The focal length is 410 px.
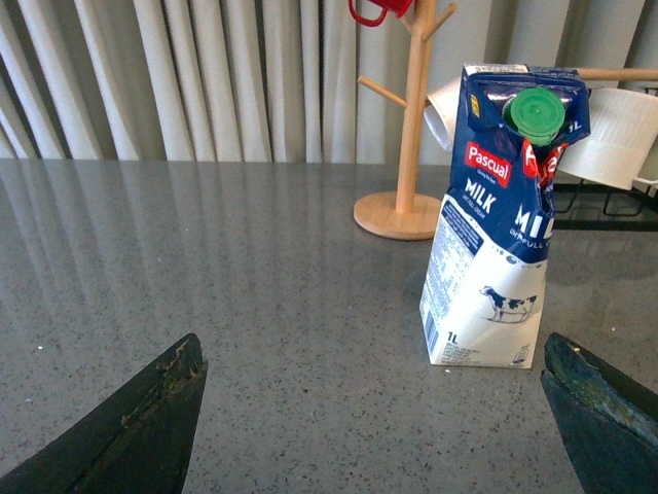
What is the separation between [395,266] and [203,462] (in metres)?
0.265

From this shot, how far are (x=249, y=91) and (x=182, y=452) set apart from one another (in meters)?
0.659

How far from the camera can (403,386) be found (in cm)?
28.8

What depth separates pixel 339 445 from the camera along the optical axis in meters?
0.246

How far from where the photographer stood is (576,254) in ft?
1.495

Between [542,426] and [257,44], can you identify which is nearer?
[542,426]

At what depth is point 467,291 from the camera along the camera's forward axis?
26.5 centimetres

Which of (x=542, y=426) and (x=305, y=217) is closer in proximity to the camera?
(x=542, y=426)

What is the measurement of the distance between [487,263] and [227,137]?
0.572 m

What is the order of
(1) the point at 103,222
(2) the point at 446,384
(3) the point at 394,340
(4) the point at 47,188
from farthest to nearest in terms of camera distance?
(4) the point at 47,188
(1) the point at 103,222
(3) the point at 394,340
(2) the point at 446,384

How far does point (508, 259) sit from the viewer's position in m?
0.234

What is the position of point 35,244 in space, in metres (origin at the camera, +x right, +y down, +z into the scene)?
(-0.329, -0.010, 0.455)

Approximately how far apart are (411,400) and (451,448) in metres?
0.040

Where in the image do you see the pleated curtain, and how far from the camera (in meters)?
[205, 83], 0.666 meters

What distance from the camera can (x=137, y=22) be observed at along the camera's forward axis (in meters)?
0.637

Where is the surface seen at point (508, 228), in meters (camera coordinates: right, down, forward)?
(0.102, -0.014, 0.233)

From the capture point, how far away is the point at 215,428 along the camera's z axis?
0.833ft

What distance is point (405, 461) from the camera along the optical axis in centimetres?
23.8
